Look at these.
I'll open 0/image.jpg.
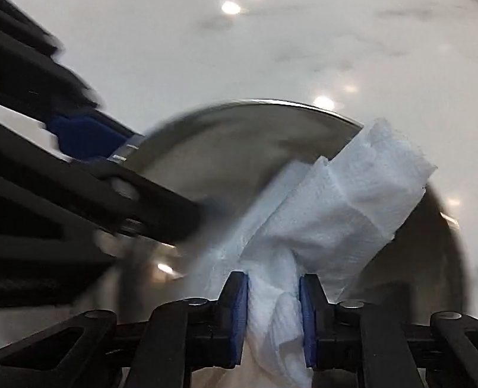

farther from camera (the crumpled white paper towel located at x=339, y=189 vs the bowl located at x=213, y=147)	The bowl
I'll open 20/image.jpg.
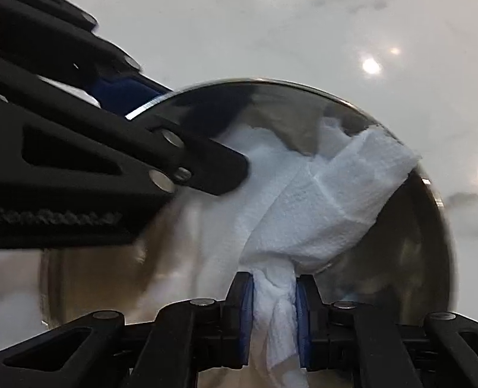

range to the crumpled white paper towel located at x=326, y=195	126 millimetres
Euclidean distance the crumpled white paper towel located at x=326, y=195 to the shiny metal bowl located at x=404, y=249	30 millimetres
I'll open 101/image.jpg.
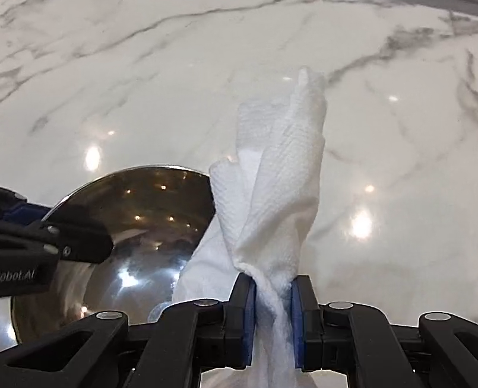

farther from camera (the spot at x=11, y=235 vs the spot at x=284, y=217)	The spot at x=11, y=235
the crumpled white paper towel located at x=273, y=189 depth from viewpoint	131 millimetres
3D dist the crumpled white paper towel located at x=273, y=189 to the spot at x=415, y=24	379 millimetres
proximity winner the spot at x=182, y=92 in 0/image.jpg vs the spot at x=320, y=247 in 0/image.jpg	The spot at x=320, y=247 in 0/image.jpg
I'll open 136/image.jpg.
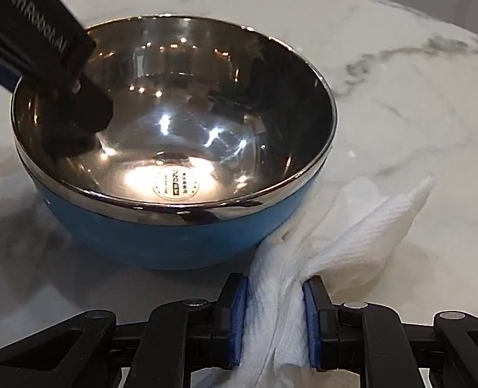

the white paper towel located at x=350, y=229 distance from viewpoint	152 millimetres
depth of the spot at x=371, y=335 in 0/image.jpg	81 millimetres
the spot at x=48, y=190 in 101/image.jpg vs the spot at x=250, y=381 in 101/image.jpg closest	The spot at x=250, y=381 in 101/image.jpg
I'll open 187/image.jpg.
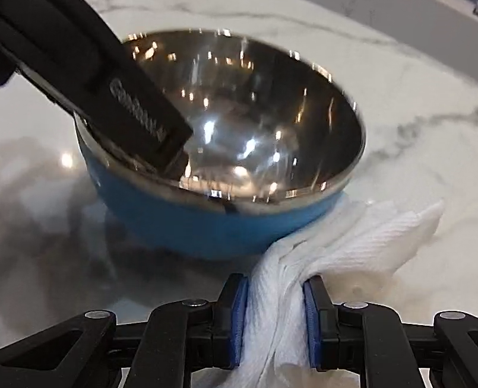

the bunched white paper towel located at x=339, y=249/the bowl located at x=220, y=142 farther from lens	The bowl
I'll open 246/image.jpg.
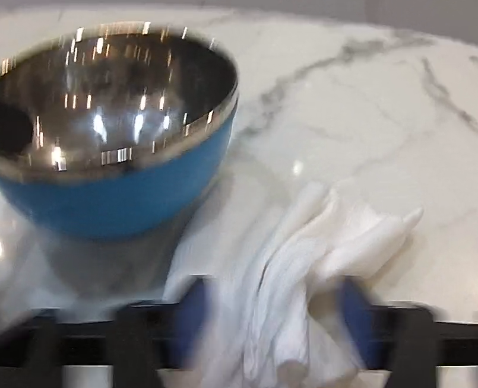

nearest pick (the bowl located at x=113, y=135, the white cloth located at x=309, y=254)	The white cloth
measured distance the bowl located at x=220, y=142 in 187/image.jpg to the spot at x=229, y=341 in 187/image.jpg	134 millimetres
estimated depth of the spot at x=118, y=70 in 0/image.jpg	243 millimetres
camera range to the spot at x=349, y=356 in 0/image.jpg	94 millimetres
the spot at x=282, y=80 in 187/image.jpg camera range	212 millimetres
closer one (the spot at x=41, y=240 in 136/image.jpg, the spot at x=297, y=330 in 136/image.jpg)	The spot at x=297, y=330 in 136/image.jpg
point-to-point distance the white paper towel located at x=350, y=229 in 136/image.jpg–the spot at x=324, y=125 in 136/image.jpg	39 millimetres
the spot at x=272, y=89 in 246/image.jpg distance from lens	340 millimetres
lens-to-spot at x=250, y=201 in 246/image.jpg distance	236 millimetres
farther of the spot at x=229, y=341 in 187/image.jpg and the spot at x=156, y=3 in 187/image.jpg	The spot at x=156, y=3 in 187/image.jpg
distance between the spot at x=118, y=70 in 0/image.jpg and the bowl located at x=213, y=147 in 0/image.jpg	126 millimetres
